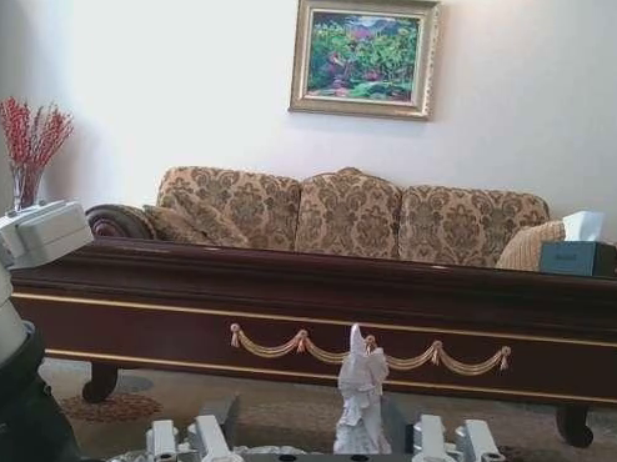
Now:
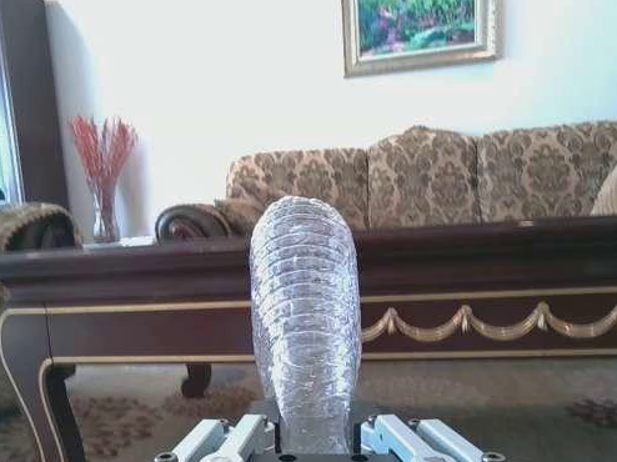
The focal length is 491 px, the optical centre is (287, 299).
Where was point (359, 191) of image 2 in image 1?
[288, 220]
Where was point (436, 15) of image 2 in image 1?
[380, 71]
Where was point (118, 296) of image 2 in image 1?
[31, 284]
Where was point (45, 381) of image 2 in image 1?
out of view
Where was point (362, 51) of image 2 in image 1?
[309, 89]
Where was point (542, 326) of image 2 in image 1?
[435, 361]
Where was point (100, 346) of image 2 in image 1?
hidden
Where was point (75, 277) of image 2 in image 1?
out of view
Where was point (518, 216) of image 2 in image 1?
[432, 263]
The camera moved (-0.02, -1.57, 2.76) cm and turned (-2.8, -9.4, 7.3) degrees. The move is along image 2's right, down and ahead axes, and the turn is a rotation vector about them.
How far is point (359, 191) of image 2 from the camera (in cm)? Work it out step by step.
Same point in image 1: (288, 220)
Lens distortion: small
Without the rotation = (288, 220) rotated by (2.8, 9.4, -7.3) degrees = (358, 189)
Shift in y = 189 - 191 = -2 px, too small to triangulate
Depth: about 244.0 cm
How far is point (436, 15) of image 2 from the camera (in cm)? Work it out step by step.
Same point in image 1: (380, 71)
Lens distortion: small
Without the rotation = (380, 71) rotated by (2.8, 9.4, -7.3) degrees = (436, 15)
Shift in x = 436 - 436 = 0 px, too small to triangulate
Depth: about 252.2 cm
